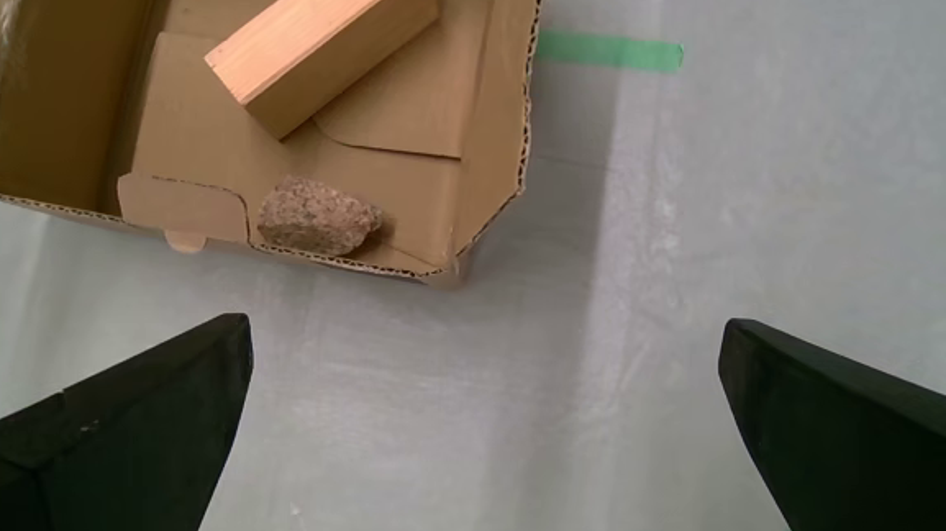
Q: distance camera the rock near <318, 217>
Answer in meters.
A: 0.352 meters.
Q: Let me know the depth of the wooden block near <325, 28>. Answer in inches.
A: 13.0 inches.
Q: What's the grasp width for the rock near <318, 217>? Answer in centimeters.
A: 4.0 centimeters.
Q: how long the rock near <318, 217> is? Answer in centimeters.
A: 7.0 centimeters.
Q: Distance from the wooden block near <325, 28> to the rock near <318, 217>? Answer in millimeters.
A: 100 millimeters.
